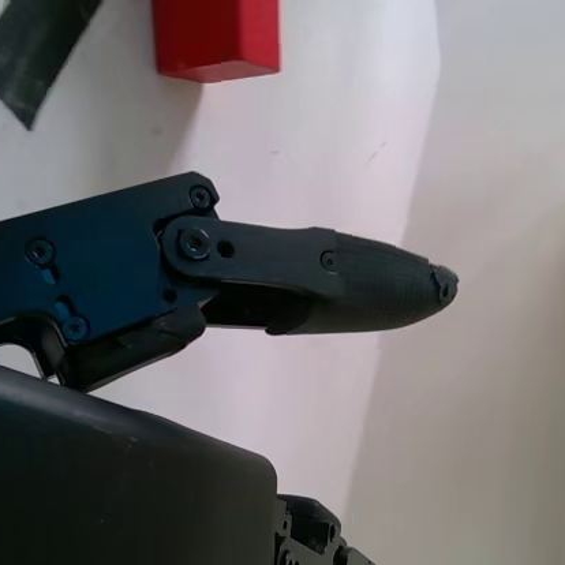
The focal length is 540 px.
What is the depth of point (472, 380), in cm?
84.8
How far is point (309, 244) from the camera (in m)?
0.10
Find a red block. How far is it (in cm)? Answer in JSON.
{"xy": [214, 38], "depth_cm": 22.8}
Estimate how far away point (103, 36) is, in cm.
22.0
